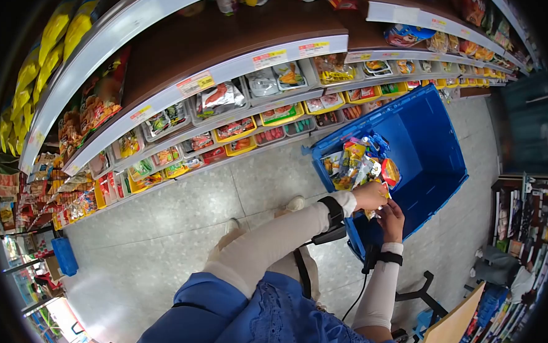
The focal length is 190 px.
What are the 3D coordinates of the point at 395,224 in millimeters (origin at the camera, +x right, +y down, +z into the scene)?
(312, 135, 399)

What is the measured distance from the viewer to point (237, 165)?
1.259 m

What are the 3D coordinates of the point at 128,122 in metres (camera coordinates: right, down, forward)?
(-0.326, -0.110, 0.322)

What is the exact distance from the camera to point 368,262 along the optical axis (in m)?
0.401

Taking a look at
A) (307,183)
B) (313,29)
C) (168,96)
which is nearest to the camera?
(313,29)

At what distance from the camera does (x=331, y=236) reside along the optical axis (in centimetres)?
33.8

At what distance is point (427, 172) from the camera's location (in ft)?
2.268

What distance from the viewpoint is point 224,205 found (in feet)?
4.194

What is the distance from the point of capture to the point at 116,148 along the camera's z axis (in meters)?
0.476

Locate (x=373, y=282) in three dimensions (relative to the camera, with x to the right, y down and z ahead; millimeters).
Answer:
(229, 255, 336)

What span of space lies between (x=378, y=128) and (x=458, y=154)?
403 millimetres

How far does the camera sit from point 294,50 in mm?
305

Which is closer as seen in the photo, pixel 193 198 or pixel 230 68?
pixel 230 68

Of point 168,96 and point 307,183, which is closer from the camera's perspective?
point 168,96

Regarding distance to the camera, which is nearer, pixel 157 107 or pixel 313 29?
pixel 313 29

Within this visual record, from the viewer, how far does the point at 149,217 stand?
129.1cm

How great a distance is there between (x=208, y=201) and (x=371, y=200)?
3.763 feet

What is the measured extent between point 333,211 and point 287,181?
0.930 meters

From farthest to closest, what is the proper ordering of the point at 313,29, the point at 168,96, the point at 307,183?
1. the point at 307,183
2. the point at 168,96
3. the point at 313,29

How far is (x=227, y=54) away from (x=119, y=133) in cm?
30.6

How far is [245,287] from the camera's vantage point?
0.190 meters

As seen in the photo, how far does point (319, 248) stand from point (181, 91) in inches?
48.96

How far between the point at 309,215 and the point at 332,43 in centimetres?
33.0
